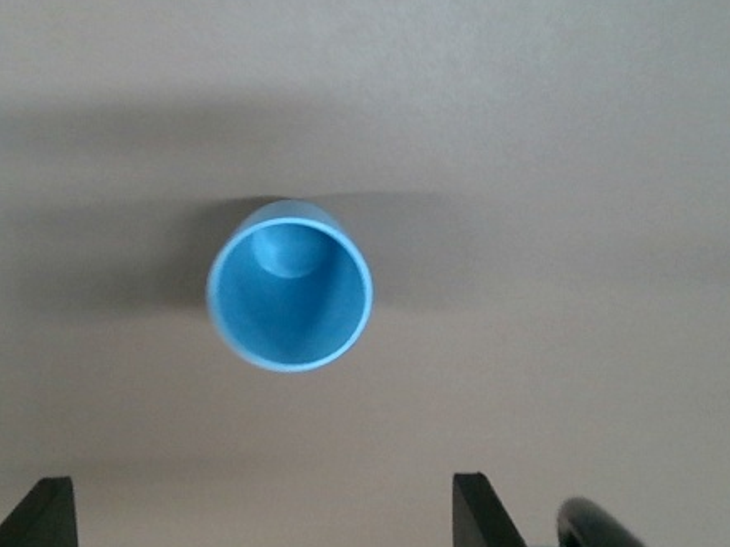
Give the depth of the spot at <230, 470> relative to the camera.
Answer:
I'd say 44.9 centimetres.
How far is the spot at <4, 506> from me, looking through this camera?
Answer:
Approximately 43.8 centimetres.
Looking at this photo, what's the depth of the spot at <48, 142>?
Answer:
Roughly 36.8 centimetres.
How far into the scene is the spot at <332, 258>, counting from the camera?
Answer:
Approximately 40.2 centimetres.
Report the depth value at the spot at <573, 205>.
Answer:
It's roughly 41.6 centimetres from the lens.
Need the closer of the spot at <388, 124> and the spot at <116, 542> to the camera.
Answer:
The spot at <388, 124> is closer.
